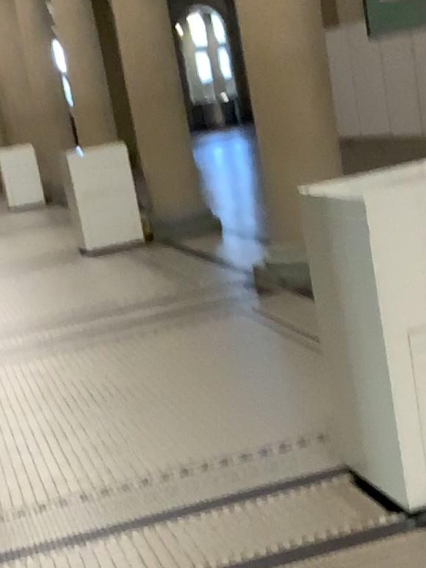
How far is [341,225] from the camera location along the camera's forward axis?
3497 millimetres

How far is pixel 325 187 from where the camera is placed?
11.4 feet

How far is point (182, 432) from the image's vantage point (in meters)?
4.73

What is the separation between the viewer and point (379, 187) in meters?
3.43

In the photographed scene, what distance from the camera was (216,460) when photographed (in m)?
4.35

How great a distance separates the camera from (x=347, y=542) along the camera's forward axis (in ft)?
11.2
